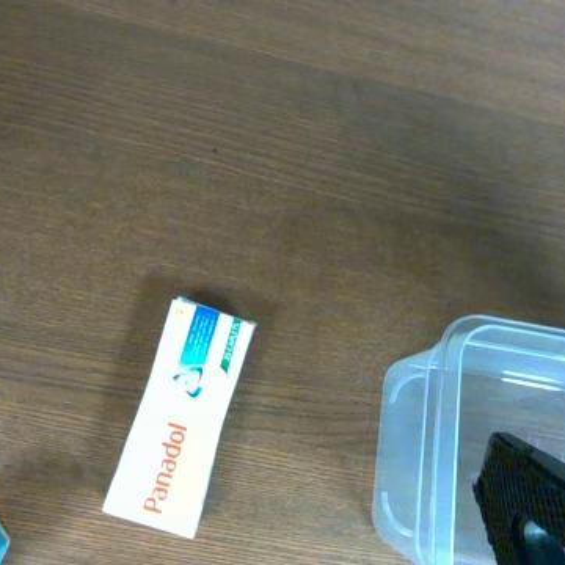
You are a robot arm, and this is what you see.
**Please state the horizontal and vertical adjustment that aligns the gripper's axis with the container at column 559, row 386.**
Right by 22.0 centimeters, down by 14.4 centimeters

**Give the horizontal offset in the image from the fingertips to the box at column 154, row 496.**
Left by 4.4 centimeters

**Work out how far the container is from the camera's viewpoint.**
Approx. 34.6 centimeters

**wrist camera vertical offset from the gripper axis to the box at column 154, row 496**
Down by 14.8 centimeters

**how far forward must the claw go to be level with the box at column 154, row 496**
Approx. 12.2 centimeters

